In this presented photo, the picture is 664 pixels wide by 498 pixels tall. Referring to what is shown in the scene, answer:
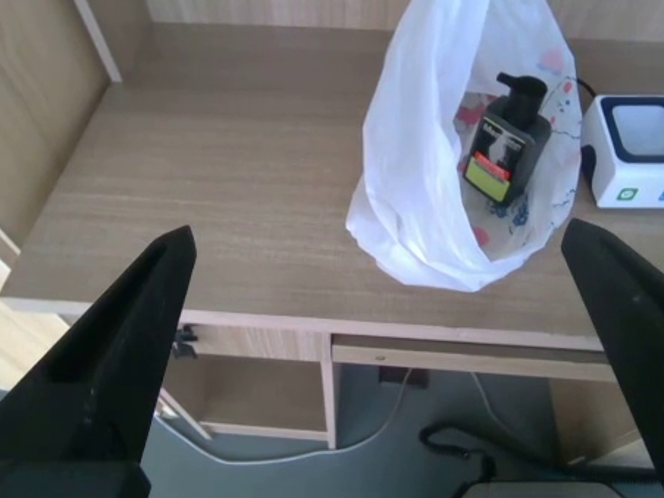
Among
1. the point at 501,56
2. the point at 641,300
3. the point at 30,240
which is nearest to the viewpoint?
the point at 641,300

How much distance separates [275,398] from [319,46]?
2.125ft

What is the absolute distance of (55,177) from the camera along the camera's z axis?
555mm

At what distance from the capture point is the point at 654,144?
1.570ft

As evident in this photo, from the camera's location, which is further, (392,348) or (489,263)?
(392,348)

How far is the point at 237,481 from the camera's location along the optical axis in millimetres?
976

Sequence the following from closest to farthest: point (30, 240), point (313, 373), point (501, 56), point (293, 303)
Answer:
point (293, 303) < point (30, 240) < point (501, 56) < point (313, 373)

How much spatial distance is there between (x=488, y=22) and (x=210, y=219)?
0.361 metres

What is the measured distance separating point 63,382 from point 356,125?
20.62 inches

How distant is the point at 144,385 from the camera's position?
0.095m

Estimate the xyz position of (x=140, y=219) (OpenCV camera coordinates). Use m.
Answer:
(-0.193, -0.029, 0.485)

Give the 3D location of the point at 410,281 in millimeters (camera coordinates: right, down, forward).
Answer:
(69, 29, 429)

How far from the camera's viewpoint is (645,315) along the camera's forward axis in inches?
3.65

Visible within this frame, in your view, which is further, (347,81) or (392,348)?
(347,81)

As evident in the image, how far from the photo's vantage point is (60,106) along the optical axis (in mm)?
547

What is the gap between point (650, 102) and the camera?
19.82 inches

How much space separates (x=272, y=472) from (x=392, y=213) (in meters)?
0.773

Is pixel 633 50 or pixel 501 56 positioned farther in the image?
pixel 633 50

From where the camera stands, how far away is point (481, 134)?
467 mm

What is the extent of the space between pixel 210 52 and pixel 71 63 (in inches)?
6.97

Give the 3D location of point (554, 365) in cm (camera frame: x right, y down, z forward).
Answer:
(23.0, 12.1, 49.6)

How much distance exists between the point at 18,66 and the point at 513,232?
0.518 meters

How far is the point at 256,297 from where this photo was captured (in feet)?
1.421
